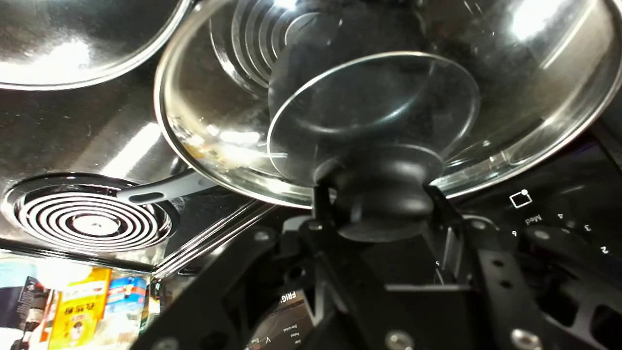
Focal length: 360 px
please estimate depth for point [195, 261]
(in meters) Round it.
I'd say 0.71m.
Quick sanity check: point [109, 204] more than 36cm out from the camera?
Yes.
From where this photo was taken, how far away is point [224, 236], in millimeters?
Approximately 617mm.
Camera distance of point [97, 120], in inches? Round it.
16in from the camera.
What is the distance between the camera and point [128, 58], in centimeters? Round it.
Estimated at 26cm.
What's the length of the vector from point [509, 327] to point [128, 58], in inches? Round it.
About 11in apart.
